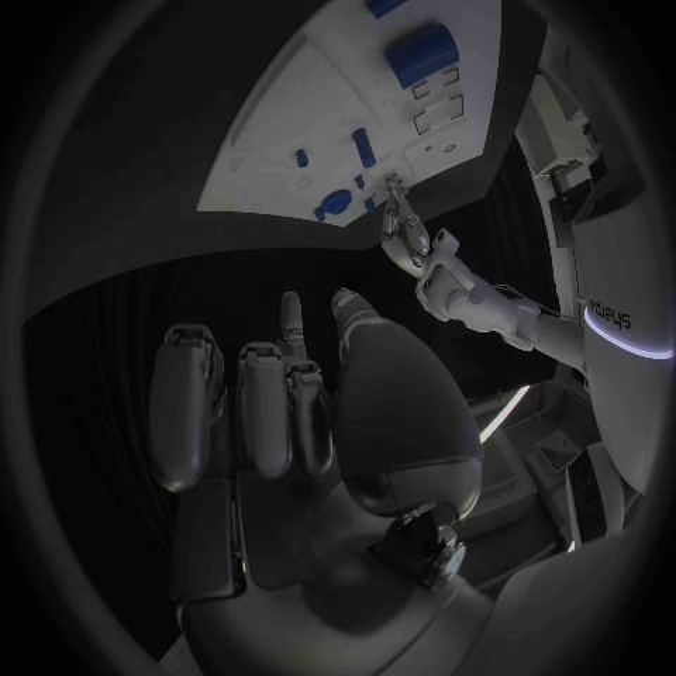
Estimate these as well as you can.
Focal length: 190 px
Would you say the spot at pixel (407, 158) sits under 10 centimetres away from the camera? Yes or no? No.
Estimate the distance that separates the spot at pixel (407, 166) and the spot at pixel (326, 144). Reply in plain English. About 17.6 centimetres apart.
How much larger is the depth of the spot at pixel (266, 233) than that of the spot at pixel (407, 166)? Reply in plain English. 9.8 centimetres farther.
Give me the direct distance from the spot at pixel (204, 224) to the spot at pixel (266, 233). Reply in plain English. It's about 14.2 centimetres.
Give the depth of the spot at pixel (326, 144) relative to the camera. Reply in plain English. The depth is 18.1 centimetres.
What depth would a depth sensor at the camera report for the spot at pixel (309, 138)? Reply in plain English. Roughly 16.5 centimetres from the viewpoint.
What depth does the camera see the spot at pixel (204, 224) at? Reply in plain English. Somewhere near 24.7 centimetres.
